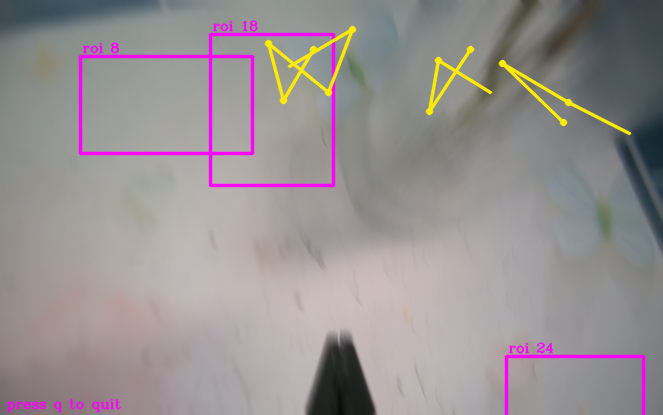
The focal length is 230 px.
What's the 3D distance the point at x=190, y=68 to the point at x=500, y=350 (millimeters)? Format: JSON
{"answer_mm": 341}
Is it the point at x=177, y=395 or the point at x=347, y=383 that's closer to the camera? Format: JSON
{"answer": "point at x=347, y=383"}
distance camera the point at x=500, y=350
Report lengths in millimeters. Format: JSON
{"answer_mm": 182}
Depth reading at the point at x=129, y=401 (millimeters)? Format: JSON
{"answer_mm": 159}
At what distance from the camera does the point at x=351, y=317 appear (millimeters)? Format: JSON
{"answer_mm": 178}
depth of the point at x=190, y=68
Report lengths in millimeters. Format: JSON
{"answer_mm": 210}
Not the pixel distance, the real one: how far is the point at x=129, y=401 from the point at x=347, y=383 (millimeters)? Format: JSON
{"answer_mm": 185}
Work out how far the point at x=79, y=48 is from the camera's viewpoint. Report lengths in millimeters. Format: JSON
{"answer_mm": 206}
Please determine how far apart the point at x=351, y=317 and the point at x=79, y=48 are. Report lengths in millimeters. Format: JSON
{"answer_mm": 318}
